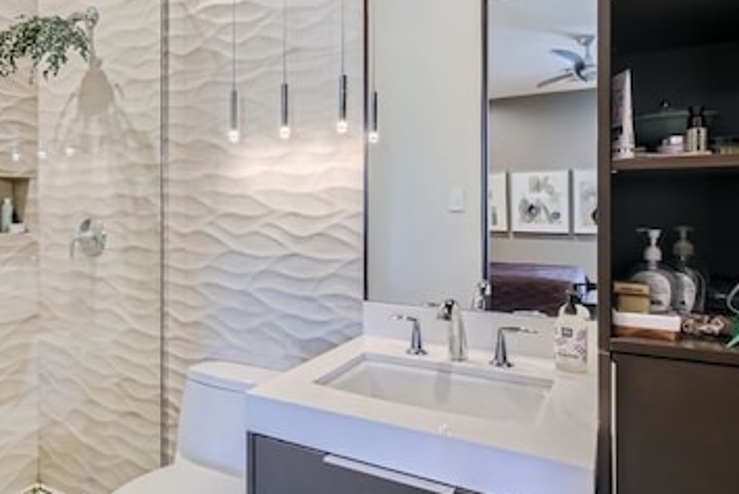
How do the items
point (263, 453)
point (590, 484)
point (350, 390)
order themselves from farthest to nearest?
point (350, 390)
point (263, 453)
point (590, 484)

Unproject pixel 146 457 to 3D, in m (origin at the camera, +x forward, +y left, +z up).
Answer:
(2.10, 0.90, -0.84)

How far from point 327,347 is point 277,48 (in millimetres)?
998

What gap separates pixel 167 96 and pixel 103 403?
129 centimetres

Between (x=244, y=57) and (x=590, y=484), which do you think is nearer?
(x=590, y=484)

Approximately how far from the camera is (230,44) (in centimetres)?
186

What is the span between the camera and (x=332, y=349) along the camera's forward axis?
5.77ft

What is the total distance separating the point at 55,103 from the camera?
212 cm

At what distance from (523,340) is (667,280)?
1.51 feet

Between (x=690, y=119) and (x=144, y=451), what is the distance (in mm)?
2060

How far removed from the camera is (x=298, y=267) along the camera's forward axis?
181 cm

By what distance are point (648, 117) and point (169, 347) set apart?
171 cm

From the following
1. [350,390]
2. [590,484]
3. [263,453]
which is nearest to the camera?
[590,484]

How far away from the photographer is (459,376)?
59.0 inches

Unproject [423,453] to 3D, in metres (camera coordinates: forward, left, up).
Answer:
(1.08, -0.09, -0.38)

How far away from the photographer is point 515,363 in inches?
60.0

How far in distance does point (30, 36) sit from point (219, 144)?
1.02 meters

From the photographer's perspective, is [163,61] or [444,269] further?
[163,61]

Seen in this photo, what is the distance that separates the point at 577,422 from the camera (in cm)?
117

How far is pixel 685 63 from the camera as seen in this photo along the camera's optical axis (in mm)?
1298

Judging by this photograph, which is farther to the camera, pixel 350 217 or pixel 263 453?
pixel 350 217

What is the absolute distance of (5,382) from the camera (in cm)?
207

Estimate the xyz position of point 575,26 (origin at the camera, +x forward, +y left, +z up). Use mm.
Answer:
(1497, -506, 571)
